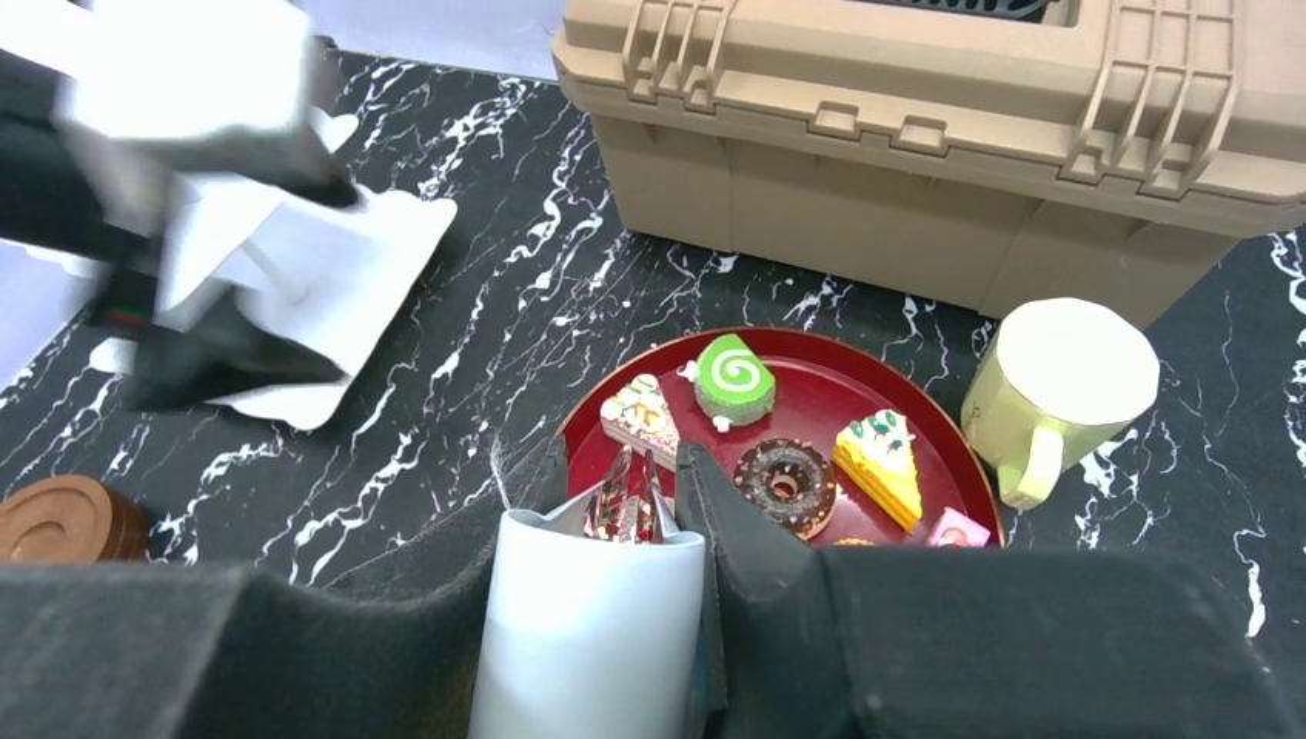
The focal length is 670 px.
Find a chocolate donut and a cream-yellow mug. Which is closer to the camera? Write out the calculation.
Chocolate donut: at (781, 470), depth ≈ 43.8 cm
Cream-yellow mug: at (1063, 388), depth ≈ 35.9 cm
Compare the depths: 35.9 < 43.8
Closer: cream-yellow mug
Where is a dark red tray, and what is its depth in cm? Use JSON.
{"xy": [837, 384], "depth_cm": 49.6}
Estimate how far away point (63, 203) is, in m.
0.205
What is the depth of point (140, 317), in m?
0.240
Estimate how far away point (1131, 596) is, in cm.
3.2
